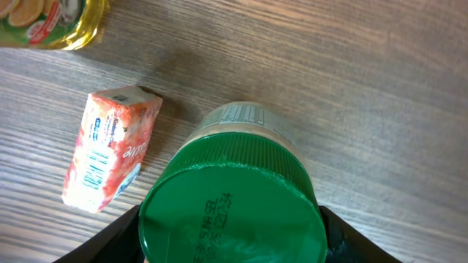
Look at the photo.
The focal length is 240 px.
The left-right offset of the package at (x=122, y=109) with respect to the end effector is 6 cm left.
The gap between the jaw tips and the yellow bottle is about 14 cm.
Along the gripper's pointing direction, the package at (x=122, y=109) lies ahead of the fingertips by 5 cm.
Aiming the end effector at the package at (x=122, y=109) requires, in the camera image, a move up.
